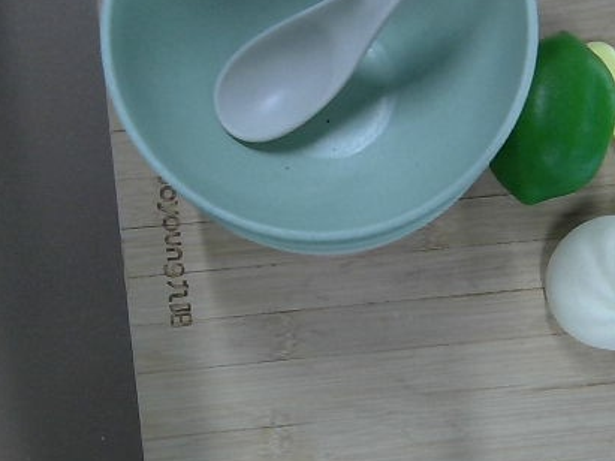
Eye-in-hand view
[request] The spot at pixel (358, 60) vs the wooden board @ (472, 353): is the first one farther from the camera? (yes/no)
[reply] no
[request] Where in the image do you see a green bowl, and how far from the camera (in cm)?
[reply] (391, 136), 26.1 centimetres
